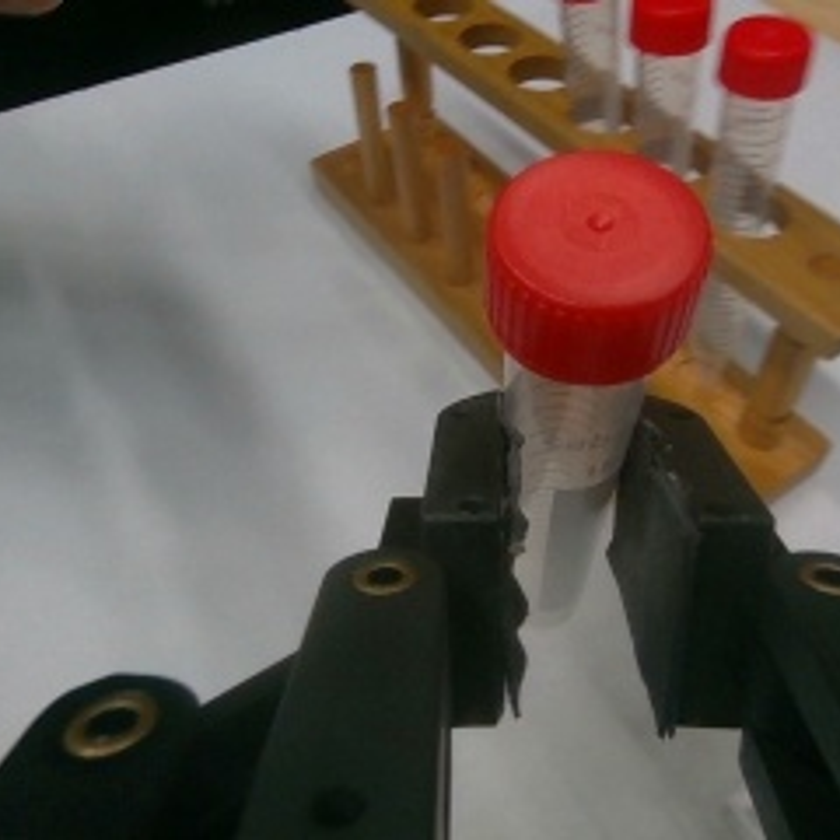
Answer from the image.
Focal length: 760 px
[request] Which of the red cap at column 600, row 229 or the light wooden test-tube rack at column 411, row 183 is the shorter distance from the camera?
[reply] the red cap
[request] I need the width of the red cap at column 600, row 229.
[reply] 0.018 metres
